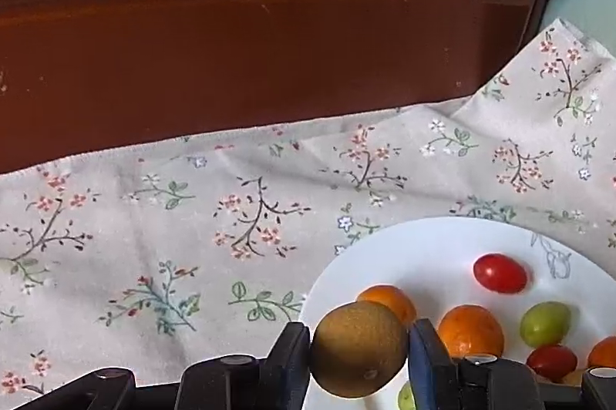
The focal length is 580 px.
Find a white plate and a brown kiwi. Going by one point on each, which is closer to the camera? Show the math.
White plate: at (425, 250), depth ~ 32.0 cm
Brown kiwi: at (359, 348), depth ~ 14.3 cm
Compare the depths: 14.3 < 32.0
Closer to the camera: brown kiwi
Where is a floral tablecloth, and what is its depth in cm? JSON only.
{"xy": [55, 250], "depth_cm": 27.7}
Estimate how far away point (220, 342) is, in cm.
26.1
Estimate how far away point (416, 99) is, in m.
0.421
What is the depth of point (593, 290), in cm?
31.7
